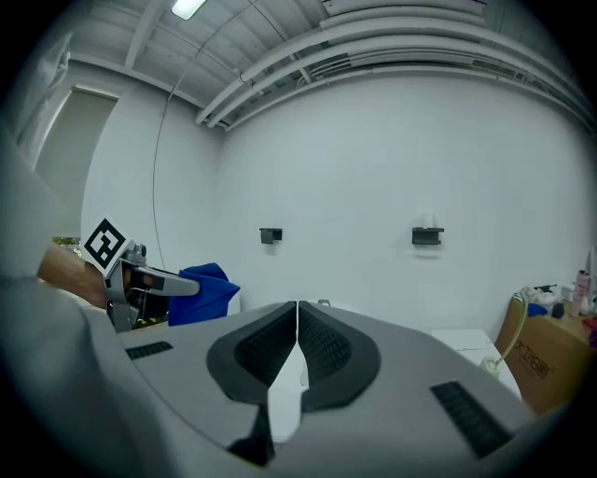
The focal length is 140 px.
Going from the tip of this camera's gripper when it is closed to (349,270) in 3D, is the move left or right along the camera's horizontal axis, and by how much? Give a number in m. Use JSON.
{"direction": "right", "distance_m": 0.332}

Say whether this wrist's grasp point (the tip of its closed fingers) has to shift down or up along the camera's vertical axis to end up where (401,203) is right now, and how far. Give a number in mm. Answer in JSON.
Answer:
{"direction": "up", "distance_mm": 254}

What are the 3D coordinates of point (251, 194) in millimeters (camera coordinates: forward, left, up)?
(1293, 462, 421)

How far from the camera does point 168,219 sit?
1.185 m

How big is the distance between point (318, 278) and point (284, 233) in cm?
42.8

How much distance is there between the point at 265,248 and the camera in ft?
3.955

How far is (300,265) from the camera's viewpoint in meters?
1.041

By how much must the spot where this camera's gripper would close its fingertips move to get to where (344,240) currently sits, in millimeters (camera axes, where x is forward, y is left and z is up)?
(780, -301, 38)

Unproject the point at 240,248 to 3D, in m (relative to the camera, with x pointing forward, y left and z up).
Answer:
(1.368, 0.599, -0.109)

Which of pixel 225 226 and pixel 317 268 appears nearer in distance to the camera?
pixel 317 268

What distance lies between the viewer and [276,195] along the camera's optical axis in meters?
1.144

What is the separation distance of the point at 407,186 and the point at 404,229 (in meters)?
0.258

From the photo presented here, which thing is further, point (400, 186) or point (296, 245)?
point (296, 245)

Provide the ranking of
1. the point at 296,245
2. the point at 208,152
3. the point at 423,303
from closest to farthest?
the point at 423,303 < the point at 296,245 < the point at 208,152

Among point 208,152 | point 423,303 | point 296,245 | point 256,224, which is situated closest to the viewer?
point 423,303

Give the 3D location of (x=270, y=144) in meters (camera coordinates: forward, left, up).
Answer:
(1.183, 0.268, 0.893)

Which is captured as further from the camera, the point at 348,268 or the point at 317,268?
the point at 317,268

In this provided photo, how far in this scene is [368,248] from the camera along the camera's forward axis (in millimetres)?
814

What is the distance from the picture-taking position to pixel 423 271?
650 mm

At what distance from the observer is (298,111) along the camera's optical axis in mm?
1042

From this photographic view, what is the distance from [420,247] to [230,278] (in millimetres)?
1713

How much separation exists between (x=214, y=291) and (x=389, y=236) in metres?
0.876

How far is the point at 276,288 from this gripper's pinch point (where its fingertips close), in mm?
1129

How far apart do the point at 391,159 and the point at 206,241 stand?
200.6 cm

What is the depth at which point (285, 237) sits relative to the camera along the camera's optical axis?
3.619 feet

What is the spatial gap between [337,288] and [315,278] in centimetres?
16.7

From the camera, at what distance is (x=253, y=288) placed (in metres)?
1.290
